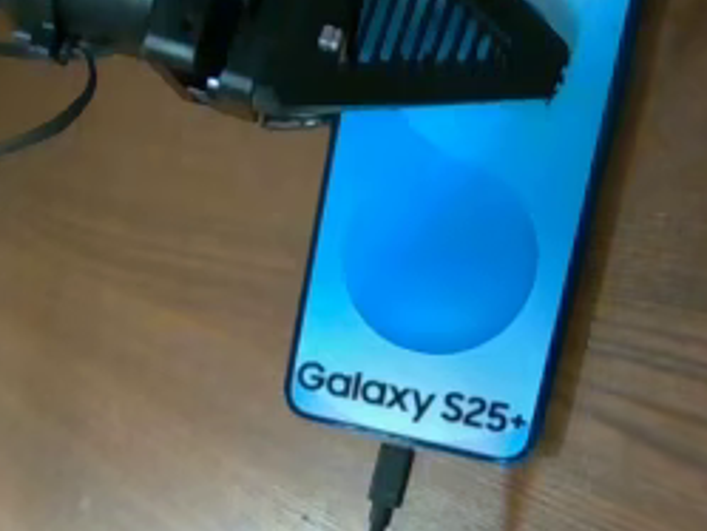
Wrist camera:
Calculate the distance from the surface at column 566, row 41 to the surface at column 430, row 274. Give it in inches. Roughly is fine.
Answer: 3
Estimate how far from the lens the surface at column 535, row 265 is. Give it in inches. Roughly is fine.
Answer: 11
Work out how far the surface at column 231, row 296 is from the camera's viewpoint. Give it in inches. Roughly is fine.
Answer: 16
